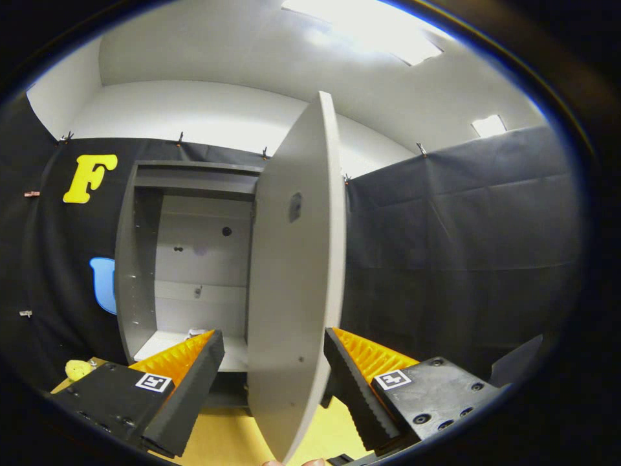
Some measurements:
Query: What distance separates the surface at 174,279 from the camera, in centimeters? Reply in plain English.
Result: The depth of the surface at 174,279 is 62.1 cm.
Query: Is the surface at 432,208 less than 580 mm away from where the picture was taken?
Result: No.
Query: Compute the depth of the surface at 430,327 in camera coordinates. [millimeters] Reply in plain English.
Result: The surface at 430,327 is at a depth of 689 mm.
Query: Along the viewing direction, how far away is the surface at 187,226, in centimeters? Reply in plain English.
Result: The depth of the surface at 187,226 is 66.8 cm.
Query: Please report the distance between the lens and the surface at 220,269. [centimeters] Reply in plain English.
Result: The surface at 220,269 sits 70.5 cm from the camera.
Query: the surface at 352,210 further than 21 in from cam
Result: Yes.
